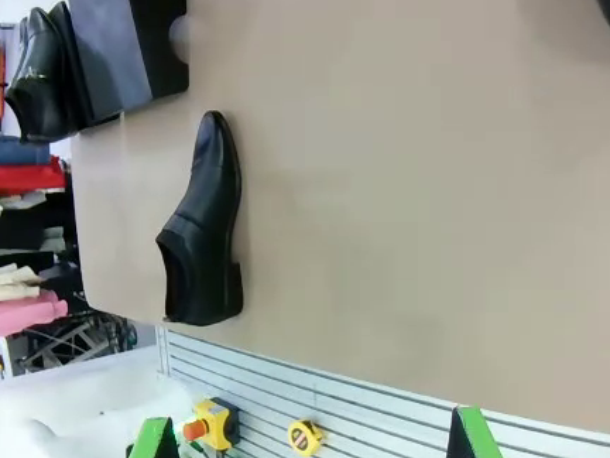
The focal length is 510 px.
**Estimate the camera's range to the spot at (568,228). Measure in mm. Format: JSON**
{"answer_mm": 364}

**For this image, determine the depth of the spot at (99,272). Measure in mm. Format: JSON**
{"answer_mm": 1021}

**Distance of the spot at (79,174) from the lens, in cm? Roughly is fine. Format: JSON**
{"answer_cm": 105}

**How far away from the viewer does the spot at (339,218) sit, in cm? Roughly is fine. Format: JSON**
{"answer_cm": 54}

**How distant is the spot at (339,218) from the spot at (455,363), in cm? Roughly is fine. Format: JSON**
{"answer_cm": 19}

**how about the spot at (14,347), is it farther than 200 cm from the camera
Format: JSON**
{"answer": true}

